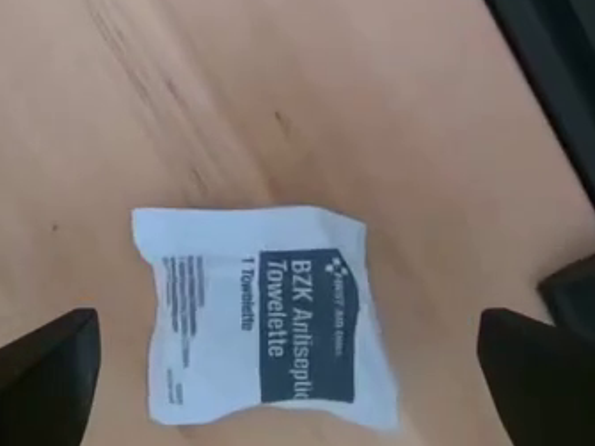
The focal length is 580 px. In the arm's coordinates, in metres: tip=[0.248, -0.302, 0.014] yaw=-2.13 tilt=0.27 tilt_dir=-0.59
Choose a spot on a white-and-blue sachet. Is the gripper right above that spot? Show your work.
White-and-blue sachet: pixel (267, 340)
Going straight down, the gripper lands at: (291, 322)
Offset right in the picture ≈ -0.005 m
Offset up in the picture ≈ -0.005 m
Picture right, in the arm's axes = (cos(yaw), sin(yaw)) = (cos(-2.13), sin(-2.13)) = (-0.531, -0.848)
Picture up, in the arm's axes = (-sin(yaw), cos(yaw)) = (0.848, -0.531)
Move = offset right · picture right + offset up · picture up = -0.005 · (-0.531, -0.848) + (-0.005) · (0.848, -0.531) = (-0.002, 0.007) m
Target = tip + move = (0.248, -0.302) + (-0.002, 0.007) = (0.246, -0.295) m
Length of the move = √((-0.002)² + 0.007²) = 0.007 m
Lined up (within 0.02 m)? 0.007 < 0.02, so yes
